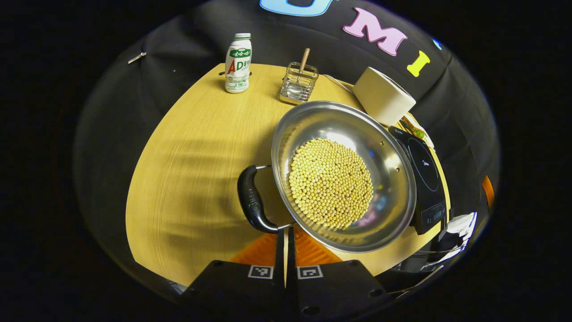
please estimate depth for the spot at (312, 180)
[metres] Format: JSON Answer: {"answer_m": 0.228}
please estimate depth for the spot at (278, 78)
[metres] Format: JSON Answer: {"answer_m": 0.405}
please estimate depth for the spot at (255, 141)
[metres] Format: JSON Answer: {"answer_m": 0.254}
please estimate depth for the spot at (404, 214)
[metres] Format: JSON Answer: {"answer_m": 0.183}
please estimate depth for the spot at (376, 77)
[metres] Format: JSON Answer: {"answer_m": 0.327}
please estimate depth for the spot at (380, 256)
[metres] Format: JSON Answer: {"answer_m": 0.188}
